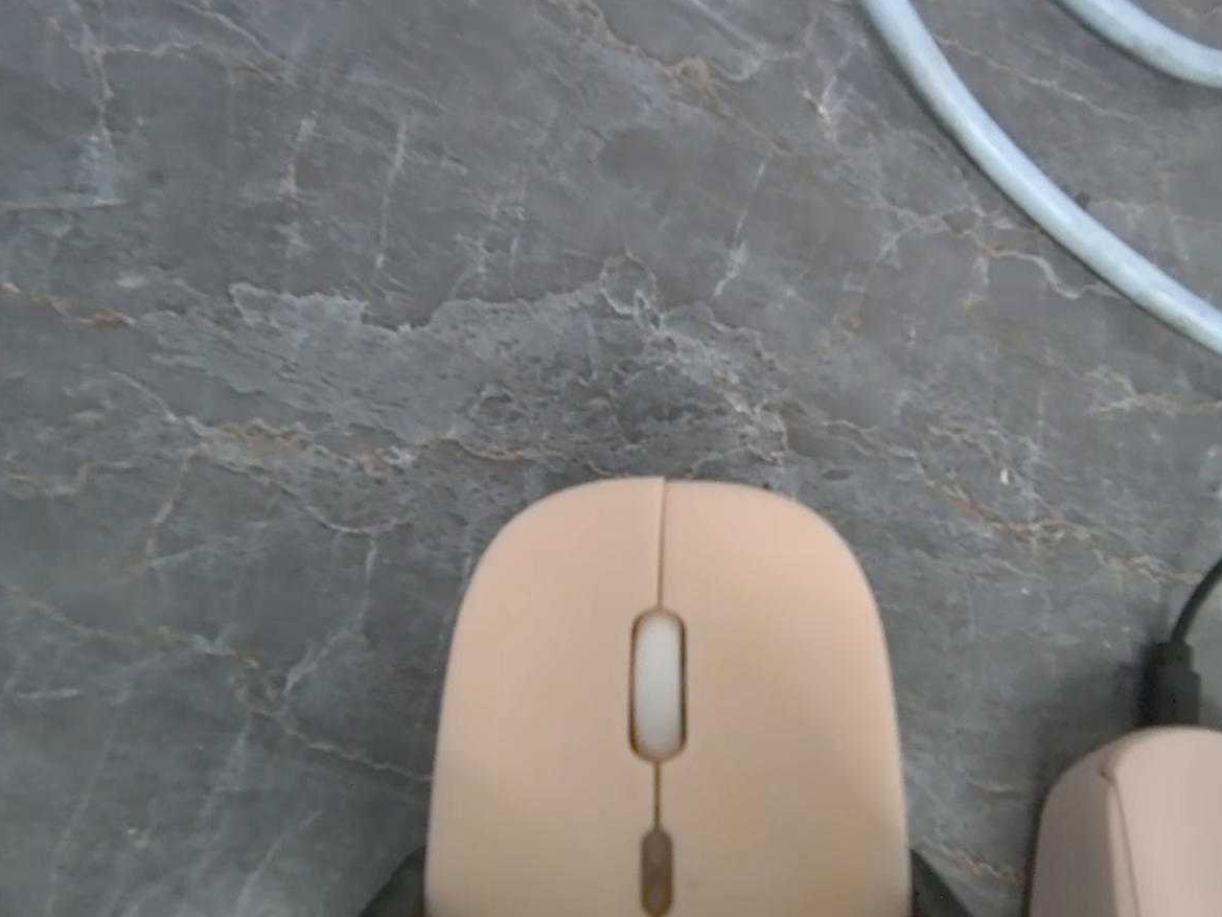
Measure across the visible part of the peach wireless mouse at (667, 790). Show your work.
True size ≈ 5.3 cm
Edges: (432, 790), (902, 790)
Size in pixels = 902 - 432 = 470 px
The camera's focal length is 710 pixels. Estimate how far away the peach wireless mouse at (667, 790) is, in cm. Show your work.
Distance = focal length · true size / size in pixels = 710 · 5.3 / 470 = 8.0 cm
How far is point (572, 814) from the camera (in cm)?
7.7
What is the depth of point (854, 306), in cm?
14.0
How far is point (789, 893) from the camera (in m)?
0.076
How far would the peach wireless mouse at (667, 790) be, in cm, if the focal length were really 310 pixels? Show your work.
Distance = focal length · true size / size in pixels = 310 · 5.3 / 470 = 3.5 cm
